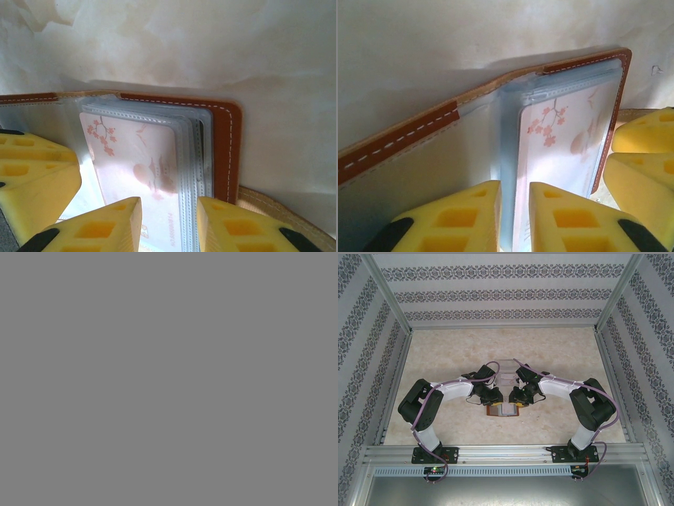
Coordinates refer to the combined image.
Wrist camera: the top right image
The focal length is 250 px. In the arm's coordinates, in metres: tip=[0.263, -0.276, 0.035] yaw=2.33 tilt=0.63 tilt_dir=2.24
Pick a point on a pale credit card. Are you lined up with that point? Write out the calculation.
Pale credit card: at (559, 139)
Where the gripper would land if lowered vertically: (505, 181)
Error right in the image ≈ 0.027 m
Error up in the image ≈ 0.011 m
Image right, in the arm's axes = (cos(yaw), sin(yaw)) = (cos(2.33), sin(2.33)) = (-0.688, 0.725)
Image up, in the arm's axes = (-sin(yaw), cos(yaw)) = (-0.725, -0.688)
Move = error right × image right + error up × image up = 0.027 × (-0.688, 0.725) + 0.011 × (-0.725, -0.688) = (-0.027, 0.012) m
Goal = tip + move = (0.263, -0.276) + (-0.027, 0.012) = (0.236, -0.264) m
Length of the move = √((-0.027)² + 0.012²) = 0.030 m
Lined up (within 0.02 m)? 0.030 ≥ 0.02, so no
